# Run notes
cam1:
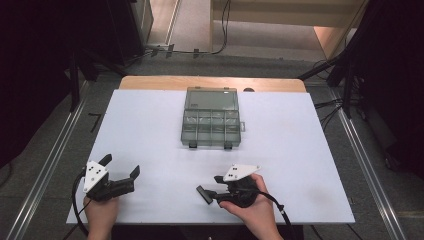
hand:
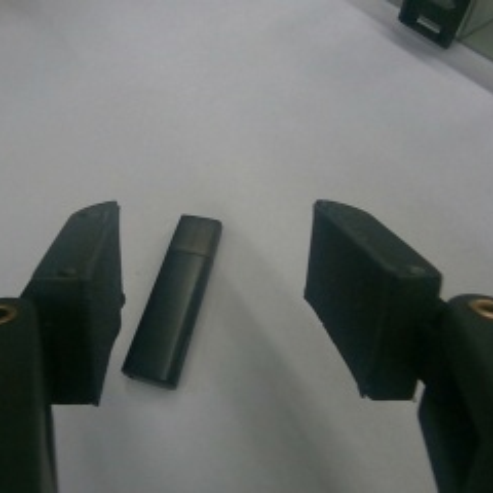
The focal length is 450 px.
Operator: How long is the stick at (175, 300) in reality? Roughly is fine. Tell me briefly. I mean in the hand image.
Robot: Measured along its longest side, the stick at (175, 300) is about 6 cm.
